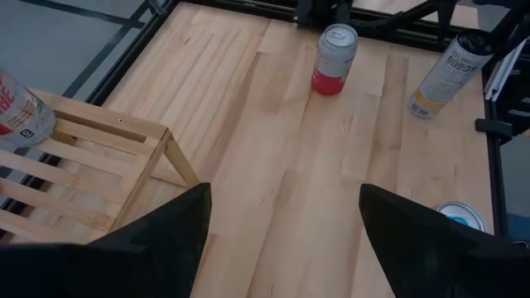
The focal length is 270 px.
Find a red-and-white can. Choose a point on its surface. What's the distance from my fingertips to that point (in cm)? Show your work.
Where the fingertips would meet: at (291, 198), depth ≈ 11.0 cm
Red-and-white can: at (339, 37), depth ≈ 44.1 cm
Ahead = object depth − fingertip depth = 44.1 − 11.0 = 33.1 cm
Right of the fingertips ≈ 11.1 cm
Down from the fingertips ≈ -20.7 cm
Distance = √(ahead² + right² + down²) = √(33.1² + 11.1² + (-20.7)²) = 40.6 cm
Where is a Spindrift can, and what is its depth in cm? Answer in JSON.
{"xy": [468, 54], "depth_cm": 38.0}
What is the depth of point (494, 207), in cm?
43.3
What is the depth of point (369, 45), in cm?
60.8
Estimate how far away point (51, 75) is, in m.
1.67
